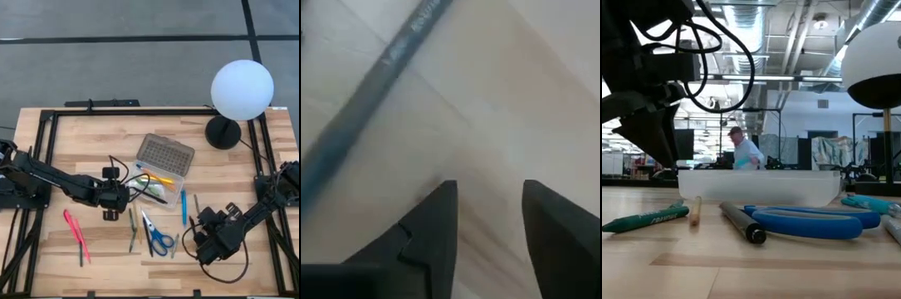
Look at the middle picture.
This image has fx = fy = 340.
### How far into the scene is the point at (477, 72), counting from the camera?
4.7 inches or so.

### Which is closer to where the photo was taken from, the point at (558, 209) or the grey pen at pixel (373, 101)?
The point at (558, 209) is nearer the lens.

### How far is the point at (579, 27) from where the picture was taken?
Roughly 5.2 inches.

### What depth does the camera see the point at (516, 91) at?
Roughly 4.9 inches from the viewpoint.

